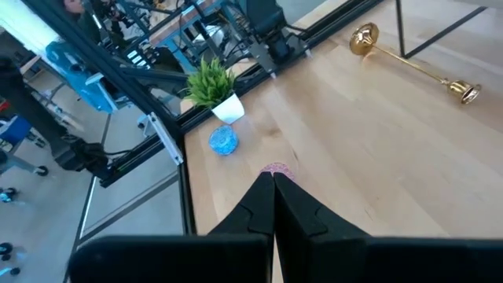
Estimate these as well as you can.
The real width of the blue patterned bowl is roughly 2.3 in.
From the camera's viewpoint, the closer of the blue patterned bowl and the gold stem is the gold stem.
